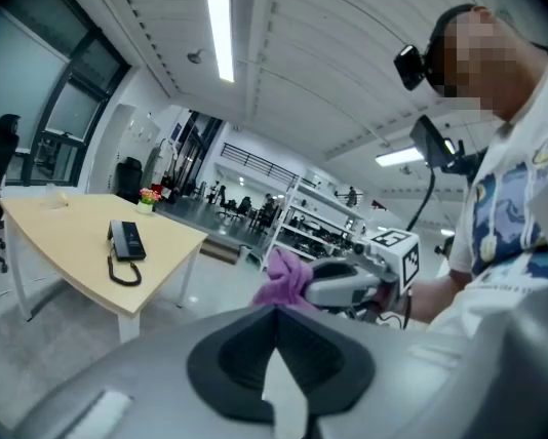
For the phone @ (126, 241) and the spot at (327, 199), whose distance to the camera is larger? The spot at (327, 199)
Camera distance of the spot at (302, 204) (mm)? Approx. 2981 mm
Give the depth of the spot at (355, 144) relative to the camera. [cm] Approx. 228.4 cm
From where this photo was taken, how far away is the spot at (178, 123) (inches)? Approx. 130.5 in
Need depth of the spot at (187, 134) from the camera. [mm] Approx. 4421 mm
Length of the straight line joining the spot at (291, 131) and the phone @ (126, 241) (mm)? Approx. 3247 mm
